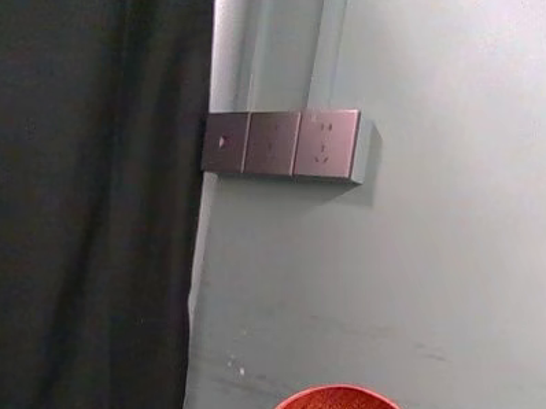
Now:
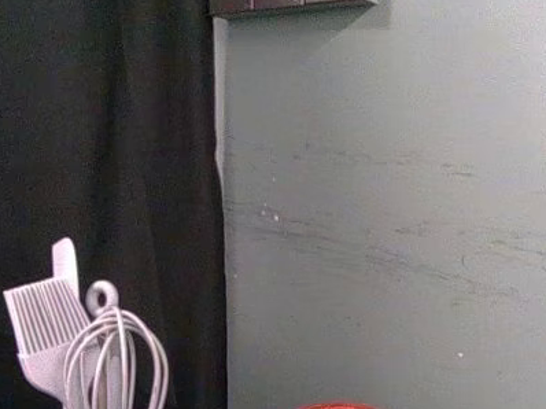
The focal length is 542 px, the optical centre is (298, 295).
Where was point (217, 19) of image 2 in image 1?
[208, 174]
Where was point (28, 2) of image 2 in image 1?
[21, 142]
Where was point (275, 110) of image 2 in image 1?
[253, 265]
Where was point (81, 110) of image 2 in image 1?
[56, 246]
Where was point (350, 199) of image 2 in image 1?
[320, 364]
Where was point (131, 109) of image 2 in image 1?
[108, 248]
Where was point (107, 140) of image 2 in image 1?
[78, 277]
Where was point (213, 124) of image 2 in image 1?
[190, 269]
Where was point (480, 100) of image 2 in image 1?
[456, 288]
